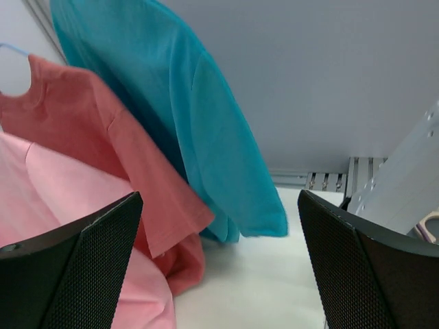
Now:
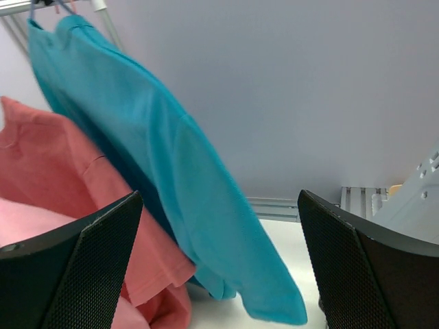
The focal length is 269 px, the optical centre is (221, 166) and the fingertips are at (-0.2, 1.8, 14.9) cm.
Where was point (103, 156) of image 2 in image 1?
[126, 109]
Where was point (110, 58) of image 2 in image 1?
[138, 1]
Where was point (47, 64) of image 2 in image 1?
[71, 14]
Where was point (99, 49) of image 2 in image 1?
out of view
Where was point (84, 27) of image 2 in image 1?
out of view
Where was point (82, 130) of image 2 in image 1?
[107, 83]
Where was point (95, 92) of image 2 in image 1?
[118, 38]
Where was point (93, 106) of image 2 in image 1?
[116, 53]
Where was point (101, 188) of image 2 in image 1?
[125, 140]
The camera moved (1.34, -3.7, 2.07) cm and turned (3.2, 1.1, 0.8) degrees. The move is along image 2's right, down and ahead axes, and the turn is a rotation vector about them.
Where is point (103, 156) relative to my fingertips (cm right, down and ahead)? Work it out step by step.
Same point in image 1: (126, 109)
Lens distortion: small
Corrected for the turn = (126, 109) rotated by (-3.2, -1.1, -0.8) degrees = (120, 126)
Shift in y = 126 − 156 = -30 px
Pixels from centre = 126 − 166 = -40 px
Depth = (focal length × move down − pixels from centre × move ahead) ÷ shift = (269 × (-3.7) − (-40) × 2.07) ÷ (-30) = (-995.3 − (-82.8)) ÷ (-30) = -912.5 ÷ (-30) = 30.4 cm
Right of the camera ≈ -13.5 cm
Down from the camera ≈ -1.2 cm
From the fingertips = (right, down, depth) − fingertips = (-13.5, -1.2, 30.4) − (-0.2, 1.8, 14.9) = (-13.3, -3.0, 15.5) cm
Would closing now pinch that exact spot? no
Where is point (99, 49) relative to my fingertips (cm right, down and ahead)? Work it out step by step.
Same point in image 1: out of view, so can't triangulate
Depth by eye ≈ 20.4 cm
Right of the camera ≈ -9.4 cm
Down from the camera ≈ -9.0 cm
From the fingertips = (right, down, depth) − fingertips = (-9.4, -9.0, 20.4) − (-0.2, 1.8, 14.9) = (-9.2, -10.8, 5.5) cm
Would closing now pinch that exact spot? no
